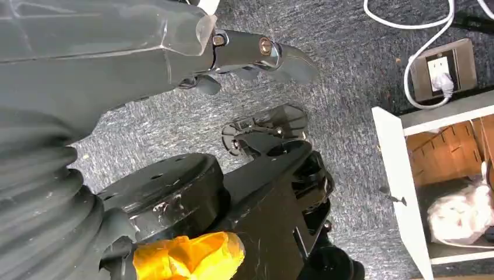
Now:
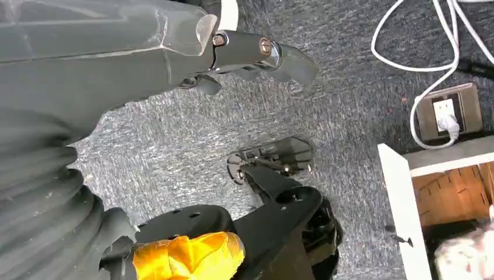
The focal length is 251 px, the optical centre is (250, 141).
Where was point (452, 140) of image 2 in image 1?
[446, 99]
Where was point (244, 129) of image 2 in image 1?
[238, 100]
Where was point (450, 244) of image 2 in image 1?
[442, 201]
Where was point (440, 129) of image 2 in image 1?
[434, 88]
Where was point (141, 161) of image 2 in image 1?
[136, 138]
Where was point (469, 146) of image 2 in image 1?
[462, 104]
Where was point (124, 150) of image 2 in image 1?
[118, 127]
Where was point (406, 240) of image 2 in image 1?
[400, 200]
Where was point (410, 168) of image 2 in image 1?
[404, 126]
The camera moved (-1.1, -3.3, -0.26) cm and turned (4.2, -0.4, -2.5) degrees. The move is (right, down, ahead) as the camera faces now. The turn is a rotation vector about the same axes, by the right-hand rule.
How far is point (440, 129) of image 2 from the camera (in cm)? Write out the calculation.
Same point in image 1: (434, 88)
Lens distortion: small
With the camera's turn undone = (434, 88) rotated by (-4.2, 0.4, 2.5) degrees = (436, 115)
Shift in y = 115 − 129 = -14 px
Pixels from centre = 115 − 141 = -26 px
Depth = (focal length × move down − pixels from centre × move ahead) / shift = (251 × (-3.3) − (-26) × (-0.26)) / (-14) = (-828.3 − 6.76) / (-14) = -835.06 / (-14) = 59.6 cm
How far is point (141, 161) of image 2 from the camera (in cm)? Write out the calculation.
Same point in image 1: (136, 138)
Lens distortion: small
With the camera's turn undone = (136, 138) rotated by (-4.2, 0.4, 2.5) degrees = (138, 151)
Shift in y = 151 − 161 = -10 px
Pixels from centre = 151 − 141 = 10 px
Depth = (focal length × move down − pixels from centre × move ahead) / shift = (251 × (-3.3) − 10 × (-0.26)) / (-10) = (-828.3 − (-2.6)) / (-10) = -825.7 / (-10) = 82.6 cm
